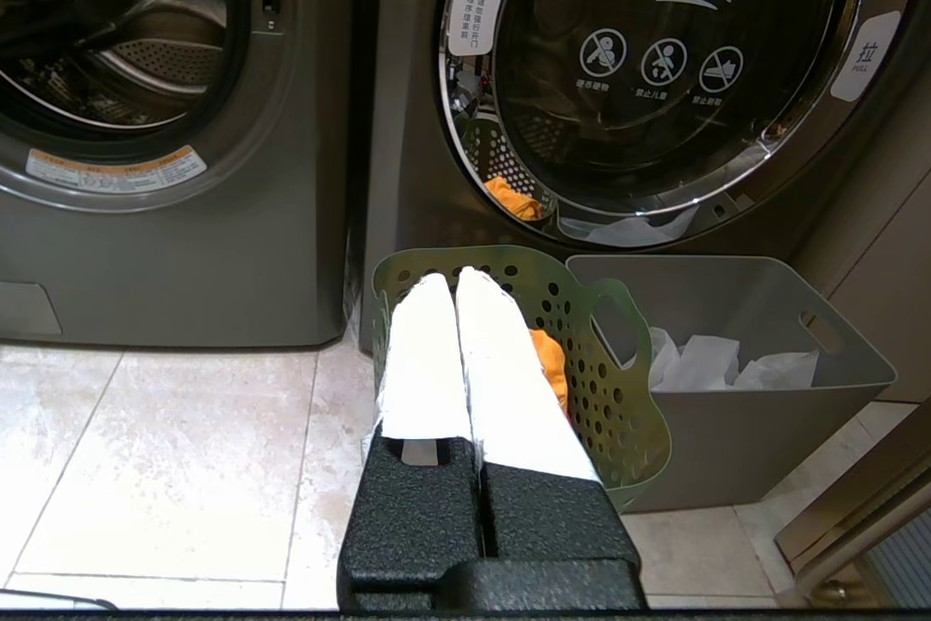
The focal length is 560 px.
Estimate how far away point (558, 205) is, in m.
0.789
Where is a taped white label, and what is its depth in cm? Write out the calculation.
Location: (150, 175)
Edge pixels: (28, 172), (206, 168)
Apparent span = √((206 − 28)² + (172 − 168)²) = 178 px
Physical span ≈ 24.9 cm
Distance = focal length × physical span ÷ apparent span = 560 × 24.9 ÷ 178 = 78.3 cm
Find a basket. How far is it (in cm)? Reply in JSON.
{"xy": [614, 412], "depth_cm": 65.3}
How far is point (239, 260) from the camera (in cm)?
86.7
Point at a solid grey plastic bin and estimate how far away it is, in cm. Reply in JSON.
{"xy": [747, 432], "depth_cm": 70.4}
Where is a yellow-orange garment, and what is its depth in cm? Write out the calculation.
Location: (521, 205)
Edge pixels: (487, 181), (540, 218)
Apparent span = √((540 − 487)² + (218 − 181)²) = 65 px
Physical span ≈ 9.6 cm
Distance = focal length × physical span ÷ apparent span = 560 × 9.6 ÷ 65 = 82.7 cm
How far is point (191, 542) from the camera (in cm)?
73.5
